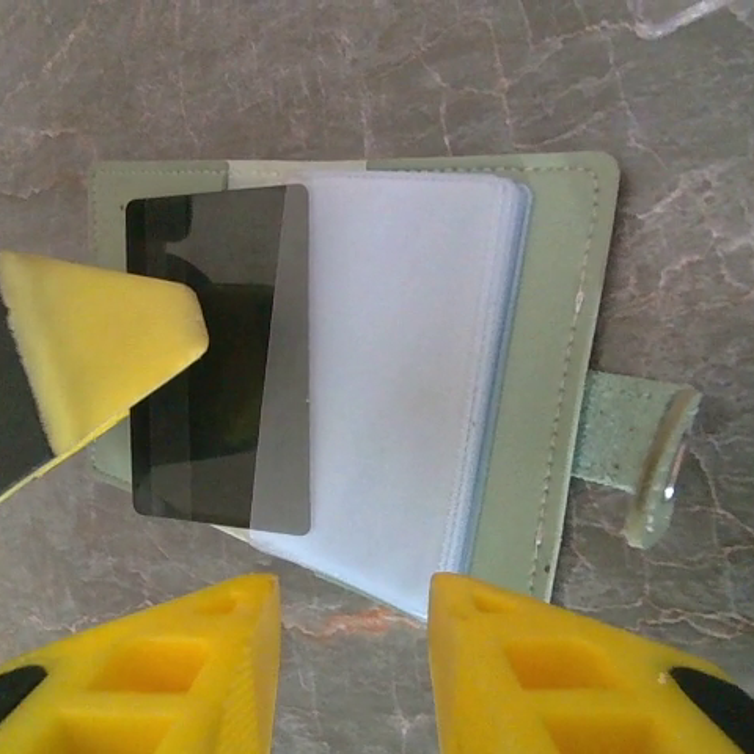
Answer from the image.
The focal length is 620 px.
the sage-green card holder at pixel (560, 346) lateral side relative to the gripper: right
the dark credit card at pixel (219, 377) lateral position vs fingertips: left: 4 centimeters
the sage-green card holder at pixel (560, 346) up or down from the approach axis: up
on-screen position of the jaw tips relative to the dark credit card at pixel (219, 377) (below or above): below
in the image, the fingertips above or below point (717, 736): above
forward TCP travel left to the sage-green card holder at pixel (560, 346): 5 centimeters
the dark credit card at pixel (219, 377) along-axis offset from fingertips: 8 centimeters
